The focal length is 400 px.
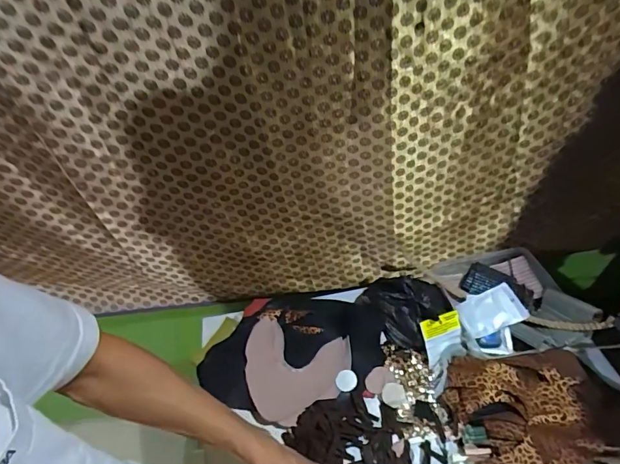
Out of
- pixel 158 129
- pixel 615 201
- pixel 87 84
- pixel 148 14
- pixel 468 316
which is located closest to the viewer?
pixel 148 14

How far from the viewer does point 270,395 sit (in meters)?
0.65

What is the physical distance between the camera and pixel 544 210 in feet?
2.52

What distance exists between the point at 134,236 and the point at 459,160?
55.5cm

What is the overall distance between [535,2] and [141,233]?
65.0 centimetres

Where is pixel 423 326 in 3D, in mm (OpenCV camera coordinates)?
(186, 156, 661)

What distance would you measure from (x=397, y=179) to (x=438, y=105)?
0.440ft

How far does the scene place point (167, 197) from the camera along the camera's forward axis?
63.2 centimetres

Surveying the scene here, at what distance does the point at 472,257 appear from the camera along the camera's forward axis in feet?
2.75

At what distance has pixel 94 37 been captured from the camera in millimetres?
449

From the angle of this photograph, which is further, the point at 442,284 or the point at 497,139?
the point at 442,284

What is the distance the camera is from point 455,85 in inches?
20.87

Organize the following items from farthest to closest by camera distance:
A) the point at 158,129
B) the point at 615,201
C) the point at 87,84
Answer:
the point at 615,201 > the point at 158,129 > the point at 87,84

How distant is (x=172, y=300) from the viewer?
2.927 ft

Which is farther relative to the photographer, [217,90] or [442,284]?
[442,284]

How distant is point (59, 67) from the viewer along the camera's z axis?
463mm

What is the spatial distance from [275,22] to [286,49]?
0.106ft

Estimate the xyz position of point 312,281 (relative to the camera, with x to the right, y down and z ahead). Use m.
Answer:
(0.004, 0.108, 0.857)

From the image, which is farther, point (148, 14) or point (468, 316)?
point (468, 316)

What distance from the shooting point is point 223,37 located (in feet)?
1.50

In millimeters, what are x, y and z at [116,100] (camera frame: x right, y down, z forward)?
(-252, -172, 505)

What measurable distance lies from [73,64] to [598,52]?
0.66 metres

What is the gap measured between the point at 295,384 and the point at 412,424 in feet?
0.64
